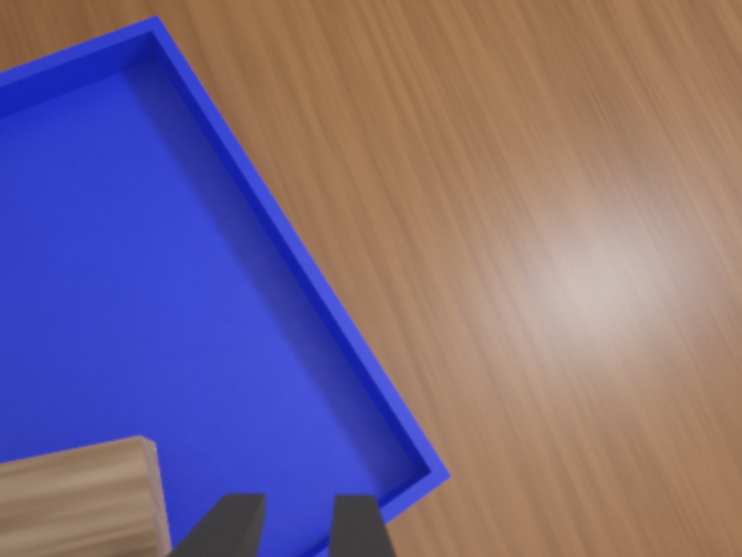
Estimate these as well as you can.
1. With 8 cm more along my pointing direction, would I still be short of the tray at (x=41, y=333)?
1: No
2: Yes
1
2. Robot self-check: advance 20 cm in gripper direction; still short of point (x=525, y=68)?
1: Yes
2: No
2
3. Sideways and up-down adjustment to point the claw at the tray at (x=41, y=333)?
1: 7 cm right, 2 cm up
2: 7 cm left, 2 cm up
2
